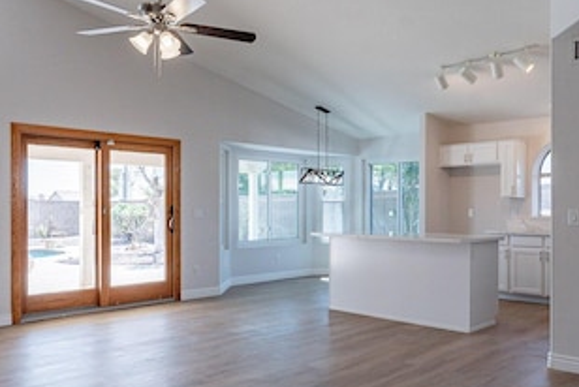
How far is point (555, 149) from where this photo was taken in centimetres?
381

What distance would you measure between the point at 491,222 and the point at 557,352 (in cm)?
410

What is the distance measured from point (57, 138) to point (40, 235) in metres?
1.17

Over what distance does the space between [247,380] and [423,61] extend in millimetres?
4193

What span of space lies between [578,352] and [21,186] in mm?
5909

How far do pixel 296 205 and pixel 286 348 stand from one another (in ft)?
17.1

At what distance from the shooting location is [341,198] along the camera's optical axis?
10.1m

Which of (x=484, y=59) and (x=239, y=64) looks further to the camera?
(x=239, y=64)

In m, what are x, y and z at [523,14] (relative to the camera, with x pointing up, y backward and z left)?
(1.67, -4.65, -2.20)

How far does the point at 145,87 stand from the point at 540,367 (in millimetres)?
5780

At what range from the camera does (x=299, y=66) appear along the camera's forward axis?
714 cm

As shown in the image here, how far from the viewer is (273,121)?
871cm

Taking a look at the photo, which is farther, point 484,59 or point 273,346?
point 484,59

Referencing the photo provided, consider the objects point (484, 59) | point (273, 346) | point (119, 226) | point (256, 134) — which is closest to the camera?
point (273, 346)

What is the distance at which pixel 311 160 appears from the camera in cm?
965

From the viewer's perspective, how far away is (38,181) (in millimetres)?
6537

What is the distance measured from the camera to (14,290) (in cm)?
616

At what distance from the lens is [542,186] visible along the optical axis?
710 cm

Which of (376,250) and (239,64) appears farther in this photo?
(239,64)

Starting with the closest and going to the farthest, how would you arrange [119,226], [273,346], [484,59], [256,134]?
[273,346] → [484,59] → [119,226] → [256,134]

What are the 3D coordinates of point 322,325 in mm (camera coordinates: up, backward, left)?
(-1421, -5476, -381)

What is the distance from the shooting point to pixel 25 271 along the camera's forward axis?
6346mm

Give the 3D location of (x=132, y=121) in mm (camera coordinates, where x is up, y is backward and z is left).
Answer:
(909, -7034, 1944)
